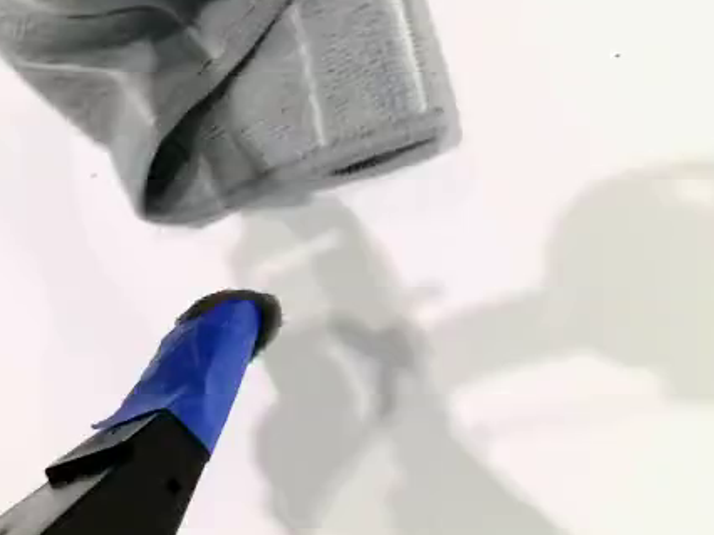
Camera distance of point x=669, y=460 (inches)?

7.4 inches.

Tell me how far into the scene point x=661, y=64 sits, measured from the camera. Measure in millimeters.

169 millimeters.

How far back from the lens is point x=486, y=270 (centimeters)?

Somewhere near 19.3 centimeters.

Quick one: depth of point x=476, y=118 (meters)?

Estimated at 0.186 meters.

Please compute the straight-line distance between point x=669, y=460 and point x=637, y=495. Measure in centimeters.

I get 1.2 centimeters.

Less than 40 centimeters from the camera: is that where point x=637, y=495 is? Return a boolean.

true

